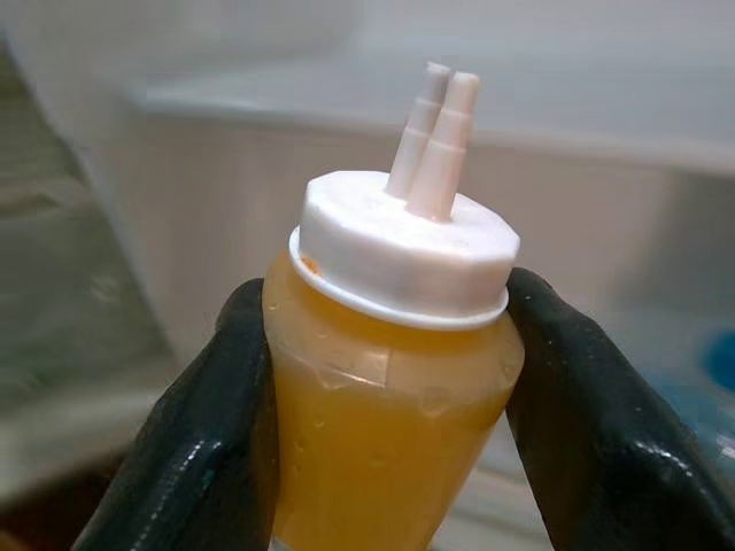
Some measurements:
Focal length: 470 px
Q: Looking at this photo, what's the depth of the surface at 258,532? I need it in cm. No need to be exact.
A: I'd estimate 6 centimeters.
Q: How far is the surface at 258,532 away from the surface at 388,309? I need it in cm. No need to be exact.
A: roughly 4 centimeters
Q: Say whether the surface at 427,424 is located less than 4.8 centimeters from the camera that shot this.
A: no
